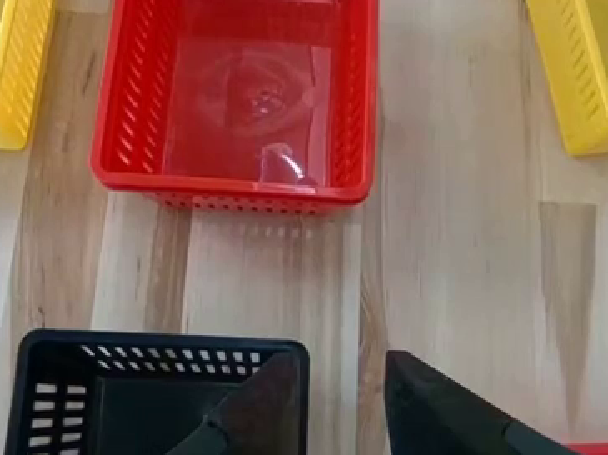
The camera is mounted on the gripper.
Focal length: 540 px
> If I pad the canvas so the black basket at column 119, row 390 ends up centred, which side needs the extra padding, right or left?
left
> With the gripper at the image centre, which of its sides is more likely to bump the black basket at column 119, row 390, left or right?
left
